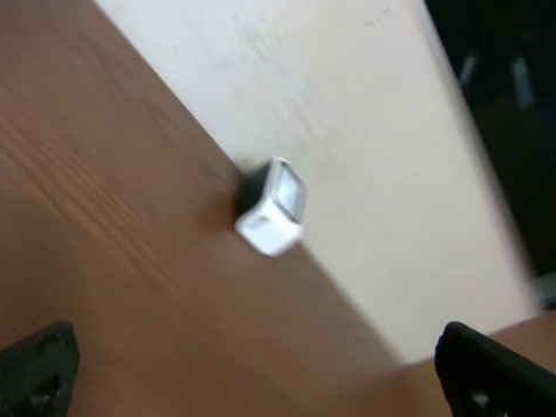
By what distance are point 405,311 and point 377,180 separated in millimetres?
412

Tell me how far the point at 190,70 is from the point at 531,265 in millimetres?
831

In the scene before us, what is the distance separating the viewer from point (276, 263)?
588 millimetres

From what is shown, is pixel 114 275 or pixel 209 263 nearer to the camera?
pixel 114 275

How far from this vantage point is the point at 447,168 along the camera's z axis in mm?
684

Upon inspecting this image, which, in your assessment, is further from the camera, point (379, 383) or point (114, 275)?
point (379, 383)

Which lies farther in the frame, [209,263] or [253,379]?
[209,263]

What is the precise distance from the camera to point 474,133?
2.117 feet

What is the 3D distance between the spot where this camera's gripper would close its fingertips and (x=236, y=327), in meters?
0.325

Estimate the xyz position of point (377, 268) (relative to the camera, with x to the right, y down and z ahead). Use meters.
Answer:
(0.215, 0.130, 0.834)

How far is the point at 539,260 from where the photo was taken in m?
0.855

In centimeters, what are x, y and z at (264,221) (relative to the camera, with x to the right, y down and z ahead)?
(-1.9, 1.8, 52.2)

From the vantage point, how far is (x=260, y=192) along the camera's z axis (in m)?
0.529

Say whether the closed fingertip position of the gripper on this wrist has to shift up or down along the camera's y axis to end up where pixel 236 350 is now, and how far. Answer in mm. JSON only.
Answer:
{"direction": "down", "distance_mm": 111}

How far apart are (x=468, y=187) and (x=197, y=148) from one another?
0.503 metres

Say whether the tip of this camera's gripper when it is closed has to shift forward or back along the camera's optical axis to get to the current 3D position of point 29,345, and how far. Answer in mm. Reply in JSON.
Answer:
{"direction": "back", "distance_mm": 20}

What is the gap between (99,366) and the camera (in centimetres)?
24.1

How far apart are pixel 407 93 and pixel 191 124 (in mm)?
335

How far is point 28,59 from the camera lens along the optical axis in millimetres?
317

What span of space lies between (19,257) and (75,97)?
7.37 inches

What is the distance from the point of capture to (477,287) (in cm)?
89.8

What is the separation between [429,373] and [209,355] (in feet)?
2.965

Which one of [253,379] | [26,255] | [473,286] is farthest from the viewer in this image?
[473,286]

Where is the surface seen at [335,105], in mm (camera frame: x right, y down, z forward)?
(89, -161, 596)

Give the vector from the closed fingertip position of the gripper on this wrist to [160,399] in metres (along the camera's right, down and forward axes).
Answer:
(-0.080, 0.107, 0.176)

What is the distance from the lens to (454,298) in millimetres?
918

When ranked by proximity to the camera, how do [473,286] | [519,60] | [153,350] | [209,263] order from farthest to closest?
[473,286] > [519,60] > [209,263] > [153,350]
